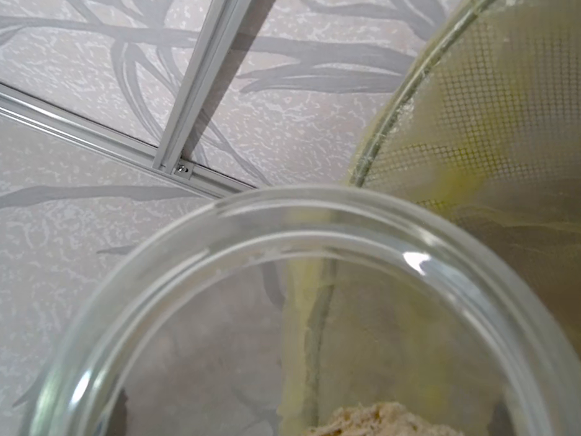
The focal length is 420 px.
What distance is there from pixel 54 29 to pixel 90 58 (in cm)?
4.8

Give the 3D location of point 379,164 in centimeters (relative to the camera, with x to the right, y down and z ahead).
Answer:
(5.1, -3.0, 23.8)

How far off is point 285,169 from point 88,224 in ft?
0.967

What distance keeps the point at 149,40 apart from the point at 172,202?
10.98 inches

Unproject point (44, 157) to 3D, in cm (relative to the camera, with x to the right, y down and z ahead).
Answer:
(-35.8, -8.6, 61.9)

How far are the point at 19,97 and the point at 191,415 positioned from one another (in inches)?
25.53

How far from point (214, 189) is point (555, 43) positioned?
57.3cm

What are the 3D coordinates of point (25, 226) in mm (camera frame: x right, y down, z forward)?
(-362, 7, 591)

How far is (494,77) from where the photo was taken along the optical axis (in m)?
0.202

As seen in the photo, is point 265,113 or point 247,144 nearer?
point 265,113

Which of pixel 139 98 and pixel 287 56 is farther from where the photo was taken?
pixel 139 98

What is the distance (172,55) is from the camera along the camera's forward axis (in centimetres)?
46.7

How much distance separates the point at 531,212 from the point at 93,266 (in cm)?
56.3

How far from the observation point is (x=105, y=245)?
62.9 centimetres

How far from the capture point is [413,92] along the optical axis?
0.218 m

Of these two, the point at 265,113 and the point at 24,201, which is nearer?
the point at 265,113

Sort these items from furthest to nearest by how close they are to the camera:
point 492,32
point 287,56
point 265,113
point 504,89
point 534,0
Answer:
1. point 265,113
2. point 287,56
3. point 504,89
4. point 492,32
5. point 534,0

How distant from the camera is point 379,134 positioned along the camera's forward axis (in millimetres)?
233

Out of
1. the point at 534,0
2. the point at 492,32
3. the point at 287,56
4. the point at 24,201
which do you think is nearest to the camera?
the point at 534,0

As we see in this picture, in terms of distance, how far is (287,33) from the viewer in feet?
1.317

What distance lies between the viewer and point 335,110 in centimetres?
49.3

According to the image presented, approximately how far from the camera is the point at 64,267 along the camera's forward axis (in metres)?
0.602

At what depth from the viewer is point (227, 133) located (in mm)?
583
